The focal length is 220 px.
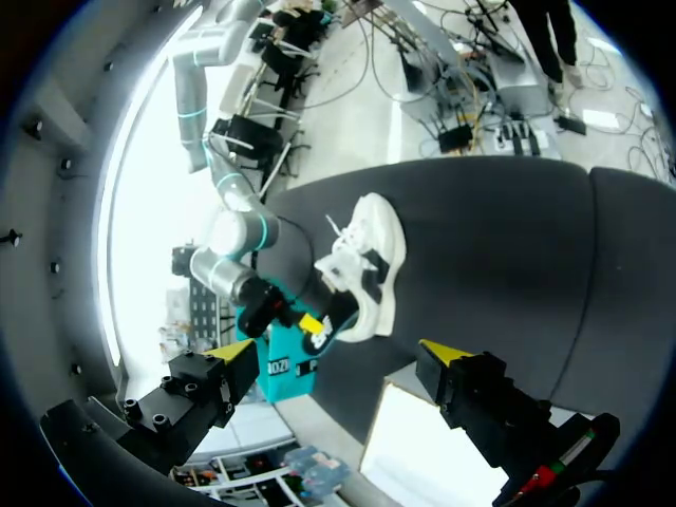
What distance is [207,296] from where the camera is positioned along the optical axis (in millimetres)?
2540

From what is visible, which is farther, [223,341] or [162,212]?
[223,341]

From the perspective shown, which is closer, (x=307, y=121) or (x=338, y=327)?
(x=338, y=327)

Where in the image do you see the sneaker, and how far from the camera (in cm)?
(371, 250), 39.6 cm

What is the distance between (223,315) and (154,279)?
123.1 cm

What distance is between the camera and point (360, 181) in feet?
1.703

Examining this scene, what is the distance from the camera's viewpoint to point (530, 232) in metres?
0.230

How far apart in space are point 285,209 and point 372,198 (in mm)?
520

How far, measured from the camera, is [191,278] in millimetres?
2378

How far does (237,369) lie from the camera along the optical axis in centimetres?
8.7

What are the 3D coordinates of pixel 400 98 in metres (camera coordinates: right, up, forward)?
(0.314, 0.829, 0.898)

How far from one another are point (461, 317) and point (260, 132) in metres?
2.479

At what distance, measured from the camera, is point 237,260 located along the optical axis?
0.484m

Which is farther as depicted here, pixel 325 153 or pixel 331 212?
pixel 325 153

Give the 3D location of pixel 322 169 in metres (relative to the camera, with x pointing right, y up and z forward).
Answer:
(-0.167, 0.890, 2.068)

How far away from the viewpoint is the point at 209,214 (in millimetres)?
2716

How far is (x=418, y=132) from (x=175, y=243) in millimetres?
3104

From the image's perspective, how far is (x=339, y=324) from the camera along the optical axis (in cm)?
39.0
